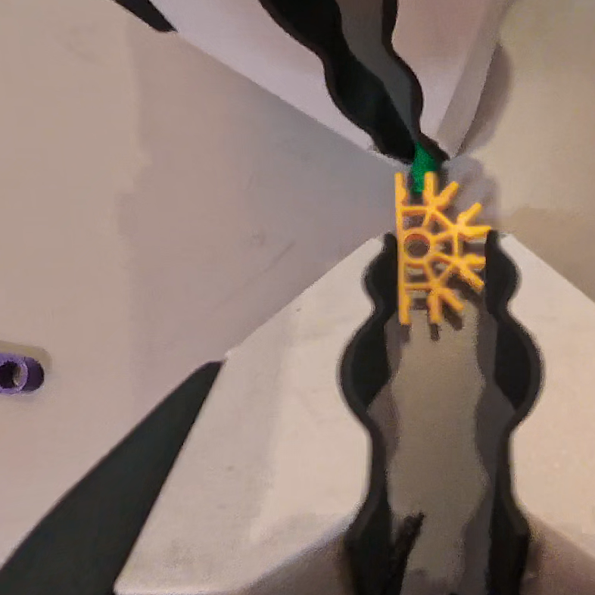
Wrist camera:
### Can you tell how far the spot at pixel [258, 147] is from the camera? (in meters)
0.172 m.

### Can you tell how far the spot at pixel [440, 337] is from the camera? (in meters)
0.154 m.

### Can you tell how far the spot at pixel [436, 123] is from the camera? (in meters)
0.129 m.

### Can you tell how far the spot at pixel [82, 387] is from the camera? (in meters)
0.174 m.

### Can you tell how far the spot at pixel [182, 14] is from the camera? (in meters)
0.114 m.

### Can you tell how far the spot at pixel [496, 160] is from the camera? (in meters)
0.156 m.

